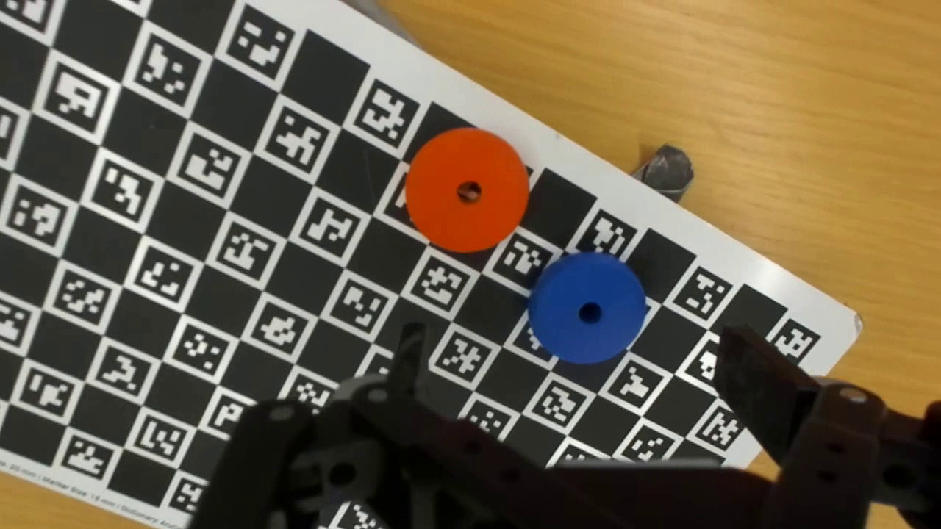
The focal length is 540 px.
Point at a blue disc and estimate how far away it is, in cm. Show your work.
Location: (586, 298)
Opposite edges: (546, 348), (628, 266)
Size in pixels = √((628 - 546)² + (348 - 266)²) = 116 px
Real size ≈ 3.7 cm
Distance from the camera = focal length × real size / size in pixels = 540 × 3.7 / 116 = 17.2 cm
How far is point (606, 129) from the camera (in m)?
0.185
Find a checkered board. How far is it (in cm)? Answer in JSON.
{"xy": [223, 269], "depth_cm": 17.4}
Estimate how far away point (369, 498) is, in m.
0.115
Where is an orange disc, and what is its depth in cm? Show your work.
Location: (465, 181)
Opposite edges: (422, 233), (510, 145)
Size in pixels = √((510 - 422)² + (233 - 145)²) = 124 px
Real size ≈ 3.7 cm
Distance from the camera = focal length × real size / size in pixels = 540 × 3.7 / 124 = 16.1 cm
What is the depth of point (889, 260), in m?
0.206
